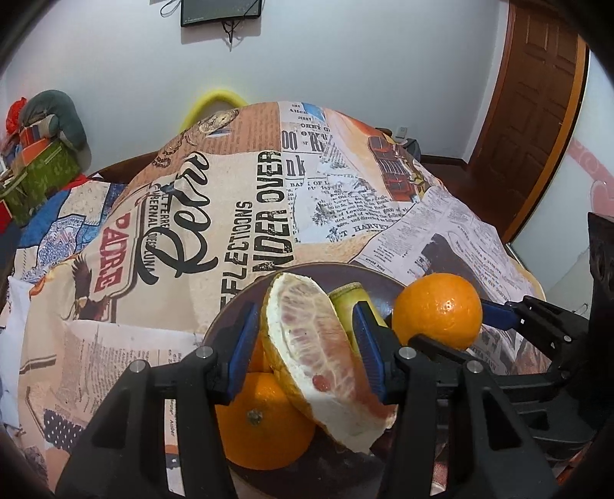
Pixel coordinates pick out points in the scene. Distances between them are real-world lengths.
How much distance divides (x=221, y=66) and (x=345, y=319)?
4.381ft

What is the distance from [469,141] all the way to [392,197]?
7.107 ft

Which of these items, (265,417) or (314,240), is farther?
(314,240)

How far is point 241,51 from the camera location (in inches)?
34.38

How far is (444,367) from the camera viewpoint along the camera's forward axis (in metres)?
0.066

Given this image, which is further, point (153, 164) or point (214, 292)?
point (153, 164)

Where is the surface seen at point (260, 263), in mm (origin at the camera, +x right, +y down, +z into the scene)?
(-47, 16, 230)

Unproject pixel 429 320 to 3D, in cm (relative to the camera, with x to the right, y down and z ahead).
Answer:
(7.2, 4.3, 12.2)

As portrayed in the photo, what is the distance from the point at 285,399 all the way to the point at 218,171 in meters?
0.354

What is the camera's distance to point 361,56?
103.2 centimetres

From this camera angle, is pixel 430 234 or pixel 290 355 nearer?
pixel 290 355

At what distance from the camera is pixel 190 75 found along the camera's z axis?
2.888 feet

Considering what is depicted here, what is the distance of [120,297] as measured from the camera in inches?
6.48

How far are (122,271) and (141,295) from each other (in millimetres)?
46

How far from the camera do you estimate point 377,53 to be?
1023 millimetres

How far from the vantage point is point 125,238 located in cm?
22.3

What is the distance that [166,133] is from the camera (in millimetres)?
1067

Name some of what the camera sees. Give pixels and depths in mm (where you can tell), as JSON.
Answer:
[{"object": "peeled pomelo wedge", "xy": [318, 353], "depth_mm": 111}, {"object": "yellow-green banana", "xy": [350, 299]}, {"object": "orange", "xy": [261, 418], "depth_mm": 93}, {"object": "wooden door", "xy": [533, 96]}, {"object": "dark round plate", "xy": [303, 270]}, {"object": "newspaper-print cloth", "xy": [249, 200], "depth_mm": 329}]
